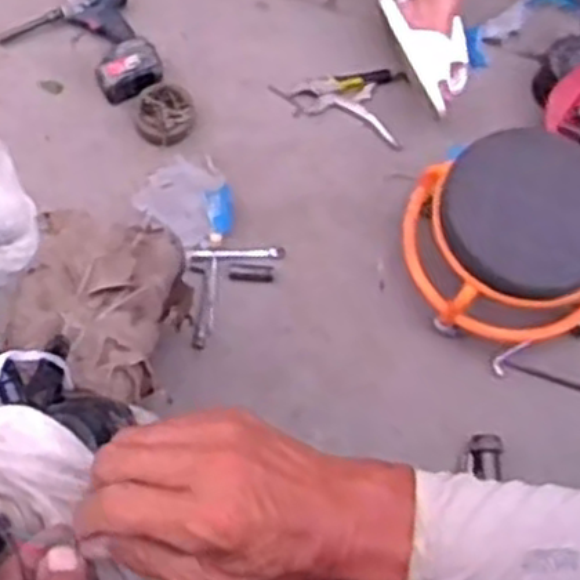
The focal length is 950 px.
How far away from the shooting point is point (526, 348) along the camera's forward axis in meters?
1.62

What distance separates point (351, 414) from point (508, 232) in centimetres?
38.2

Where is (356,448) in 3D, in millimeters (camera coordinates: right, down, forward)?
(104, 251, 1561)

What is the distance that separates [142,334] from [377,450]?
1.462 ft

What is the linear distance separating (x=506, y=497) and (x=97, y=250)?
3.180 feet

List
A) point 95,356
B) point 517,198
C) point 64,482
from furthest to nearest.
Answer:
point 517,198
point 95,356
point 64,482

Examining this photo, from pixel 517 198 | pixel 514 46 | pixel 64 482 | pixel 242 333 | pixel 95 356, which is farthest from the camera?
pixel 514 46

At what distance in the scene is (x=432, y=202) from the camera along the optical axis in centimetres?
155.9

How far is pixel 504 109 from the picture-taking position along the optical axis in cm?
177.8

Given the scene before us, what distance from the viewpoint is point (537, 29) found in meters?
1.86

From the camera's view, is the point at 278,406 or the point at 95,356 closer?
the point at 95,356

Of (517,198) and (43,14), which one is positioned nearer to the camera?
(517,198)

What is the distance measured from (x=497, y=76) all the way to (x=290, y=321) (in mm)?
626

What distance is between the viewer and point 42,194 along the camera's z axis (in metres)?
1.63

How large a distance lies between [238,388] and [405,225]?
1.283 ft

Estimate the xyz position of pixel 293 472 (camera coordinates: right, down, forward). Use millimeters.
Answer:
(1, 89, 475)

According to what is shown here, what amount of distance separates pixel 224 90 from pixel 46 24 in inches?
14.17

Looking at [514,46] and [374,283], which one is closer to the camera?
[374,283]

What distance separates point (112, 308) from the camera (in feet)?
4.44

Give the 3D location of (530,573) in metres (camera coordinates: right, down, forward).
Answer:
(0.109, 0.130, 0.461)

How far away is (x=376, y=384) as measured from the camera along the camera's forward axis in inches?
61.86

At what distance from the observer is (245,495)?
0.44m

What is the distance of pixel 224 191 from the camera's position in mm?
1647
